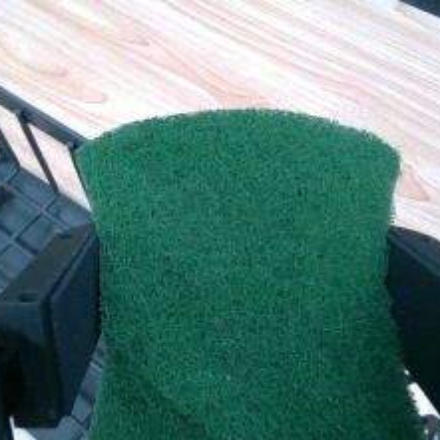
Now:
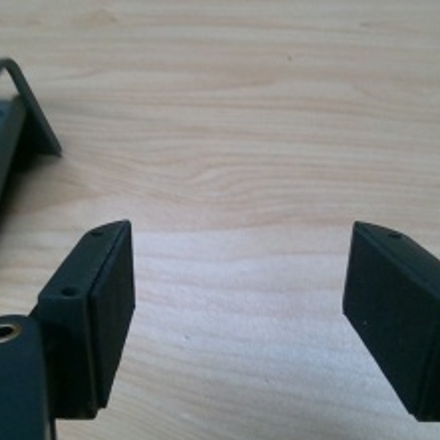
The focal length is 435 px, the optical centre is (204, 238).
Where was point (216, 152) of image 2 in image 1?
out of view
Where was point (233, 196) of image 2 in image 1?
out of view
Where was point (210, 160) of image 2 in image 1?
out of view
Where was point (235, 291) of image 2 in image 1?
out of view
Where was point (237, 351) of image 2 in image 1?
out of view
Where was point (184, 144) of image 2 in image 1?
out of view
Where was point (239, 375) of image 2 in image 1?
out of view
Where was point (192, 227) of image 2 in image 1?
out of view
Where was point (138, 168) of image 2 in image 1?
out of view
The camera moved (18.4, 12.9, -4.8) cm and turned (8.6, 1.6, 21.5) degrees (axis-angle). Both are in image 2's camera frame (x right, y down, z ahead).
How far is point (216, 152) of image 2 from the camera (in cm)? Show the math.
Match in image 1: out of view, so can't triangulate
Depth ≈ 22.0 cm
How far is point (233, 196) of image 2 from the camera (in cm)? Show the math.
Match in image 1: out of view, so can't triangulate
Depth ≈ 20.2 cm
